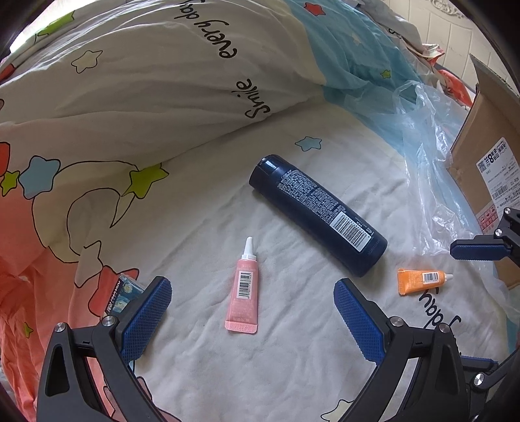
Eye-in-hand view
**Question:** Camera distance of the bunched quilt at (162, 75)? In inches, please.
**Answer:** 5.6 inches

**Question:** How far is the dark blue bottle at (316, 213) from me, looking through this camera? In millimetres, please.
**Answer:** 152 millimetres

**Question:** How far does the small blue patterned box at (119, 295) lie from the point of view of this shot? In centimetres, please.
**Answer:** 13.6 centimetres

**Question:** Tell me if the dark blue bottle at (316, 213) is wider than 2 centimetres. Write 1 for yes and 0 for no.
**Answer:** 1

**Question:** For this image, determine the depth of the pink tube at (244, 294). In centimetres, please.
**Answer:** 14.4 centimetres

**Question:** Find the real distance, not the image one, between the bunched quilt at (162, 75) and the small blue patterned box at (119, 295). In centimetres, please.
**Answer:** 20.9 centimetres

